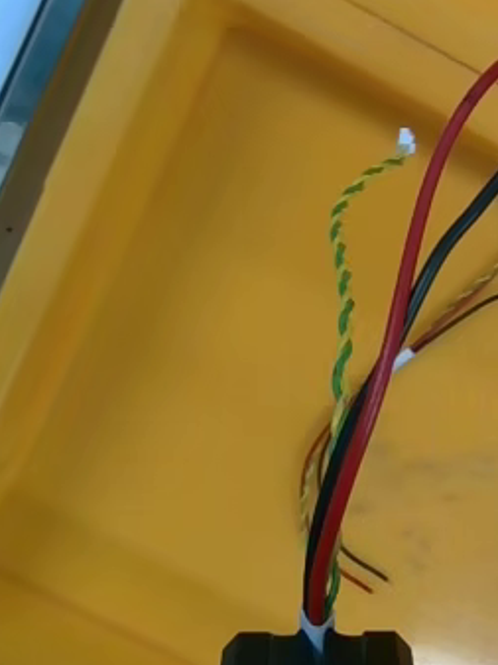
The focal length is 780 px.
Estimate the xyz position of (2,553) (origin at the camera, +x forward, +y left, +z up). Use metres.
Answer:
(0.372, 0.111, -0.100)

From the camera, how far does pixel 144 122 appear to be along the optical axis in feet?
0.846

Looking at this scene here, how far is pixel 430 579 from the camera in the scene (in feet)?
1.140

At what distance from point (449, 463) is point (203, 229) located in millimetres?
143

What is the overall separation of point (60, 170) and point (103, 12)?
0.278 ft

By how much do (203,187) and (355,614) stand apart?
20.3 cm

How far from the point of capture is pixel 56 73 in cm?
27.9

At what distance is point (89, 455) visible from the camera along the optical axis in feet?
1.151

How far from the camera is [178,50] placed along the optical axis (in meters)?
0.246

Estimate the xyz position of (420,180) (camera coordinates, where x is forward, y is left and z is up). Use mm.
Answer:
(296, -67, 60)

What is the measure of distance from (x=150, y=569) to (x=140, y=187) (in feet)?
0.569

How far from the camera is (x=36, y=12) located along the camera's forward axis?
0.974 ft

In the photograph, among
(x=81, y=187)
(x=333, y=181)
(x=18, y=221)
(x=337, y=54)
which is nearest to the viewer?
(x=337, y=54)

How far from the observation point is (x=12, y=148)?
0.285 metres

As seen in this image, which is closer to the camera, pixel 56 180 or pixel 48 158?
pixel 56 180

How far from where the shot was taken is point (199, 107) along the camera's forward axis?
29.9 centimetres

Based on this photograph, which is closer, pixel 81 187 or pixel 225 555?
pixel 81 187

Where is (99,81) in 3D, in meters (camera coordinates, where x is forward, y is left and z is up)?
(0.238, 0.046, 0.077)

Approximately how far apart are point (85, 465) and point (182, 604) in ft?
0.260

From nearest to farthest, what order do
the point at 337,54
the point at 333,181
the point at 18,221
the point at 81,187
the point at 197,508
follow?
the point at 337,54
the point at 81,187
the point at 333,181
the point at 18,221
the point at 197,508

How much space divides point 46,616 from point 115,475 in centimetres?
7.5

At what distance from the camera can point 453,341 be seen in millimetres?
313

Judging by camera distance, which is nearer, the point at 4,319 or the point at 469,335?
the point at 4,319
